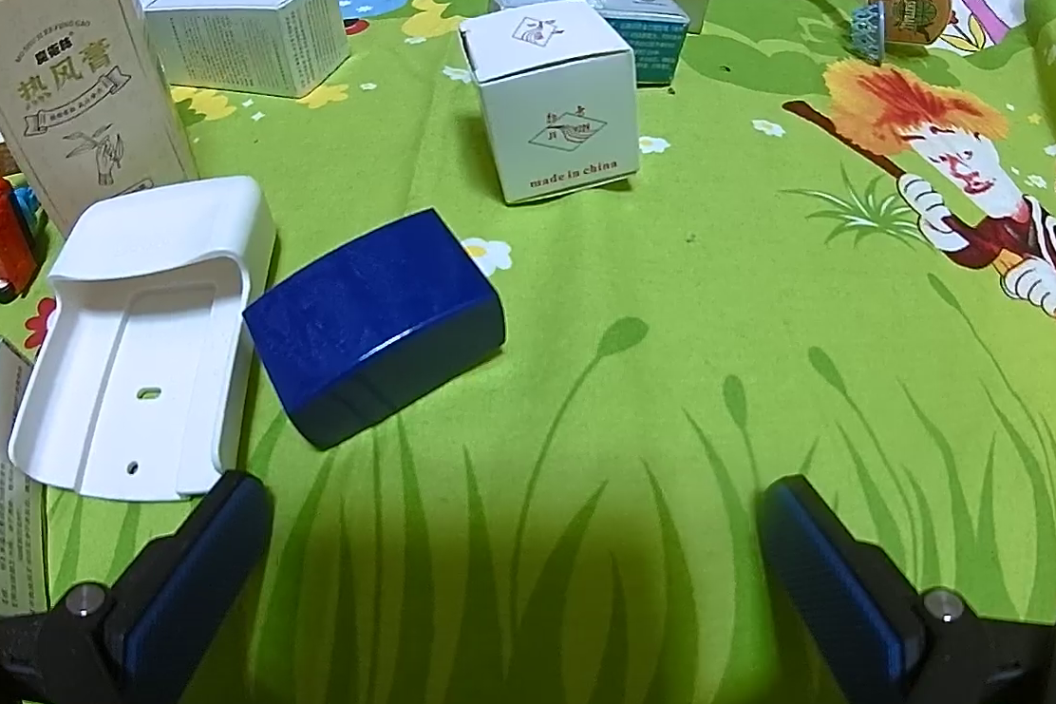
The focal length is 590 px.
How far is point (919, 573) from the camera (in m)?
0.097
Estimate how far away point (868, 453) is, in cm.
11.6
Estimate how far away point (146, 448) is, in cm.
11.5
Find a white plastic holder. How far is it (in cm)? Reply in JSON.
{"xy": [146, 342], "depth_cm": 13.1}
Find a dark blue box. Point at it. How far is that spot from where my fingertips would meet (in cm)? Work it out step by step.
Where the fingertips would meet: pixel (519, 468), depth ≈ 12.9 cm
Dark blue box: pixel (374, 328), depth ≈ 11.0 cm
Forward = object depth − fingertip depth = 11.0 − 12.9 = -1.9 cm
Right of the fingertips ≈ -2.8 cm
Down from the fingertips ≈ -3.2 cm
Total distance = √(forward² + right² + down²) = √((-1.9)² + (-2.8)² + (-3.2)²) = 4.7 cm
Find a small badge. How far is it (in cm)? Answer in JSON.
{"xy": [906, 5], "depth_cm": 22.0}
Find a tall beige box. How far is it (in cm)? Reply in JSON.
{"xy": [75, 71], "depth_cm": 11.5}
